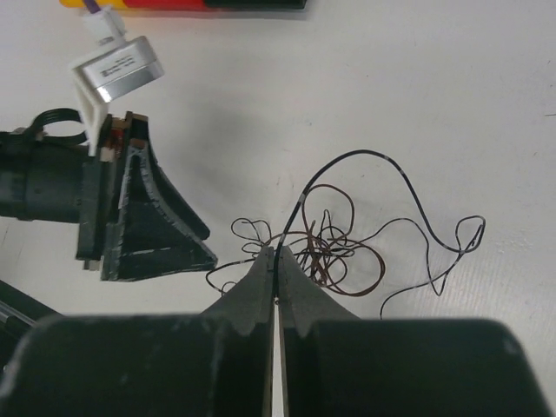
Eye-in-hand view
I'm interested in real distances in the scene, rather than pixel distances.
From pixel (94, 219), how far is pixel (400, 24)?
Answer: Approximately 325 millimetres
What is the Euclidean distance between pixel (504, 234) and pixel (0, 120)?
Answer: Approximately 683 millimetres
Depth to pixel (504, 234), please.
Answer: Approximately 277 millimetres
